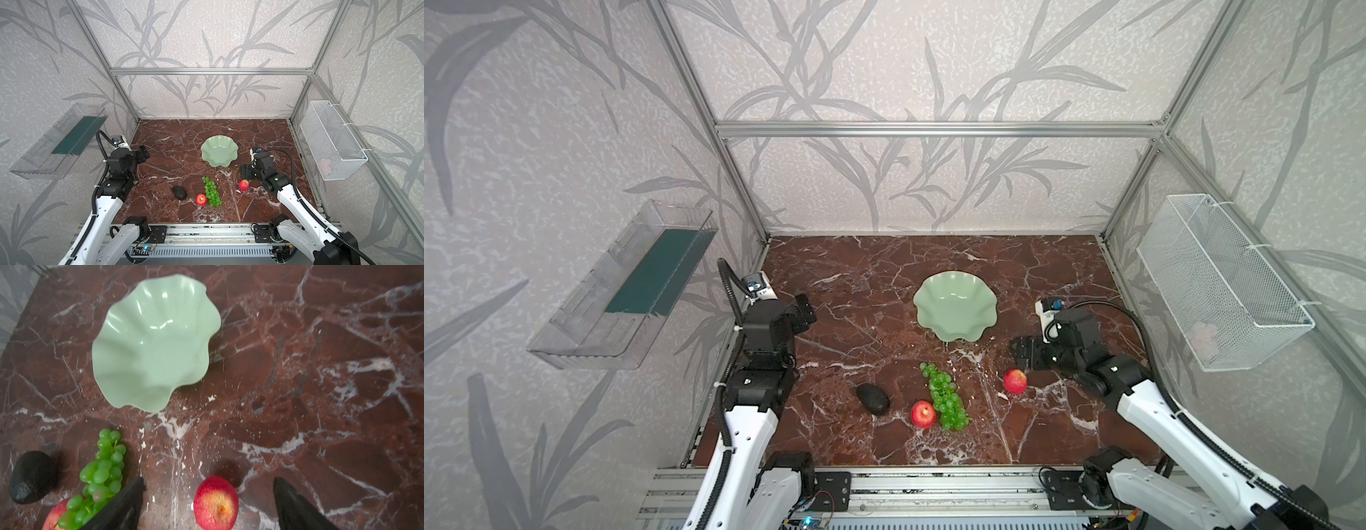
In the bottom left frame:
> Please give the horizontal and the vertical move that line up the jaws with the fruit bowl at 156,340. Give it in mm.
left: 100 and up: 48
> Is the fruit bowl at 156,340 still farther away than 200 mm along the line the tool tip is pointing? Reply YES or NO.
YES
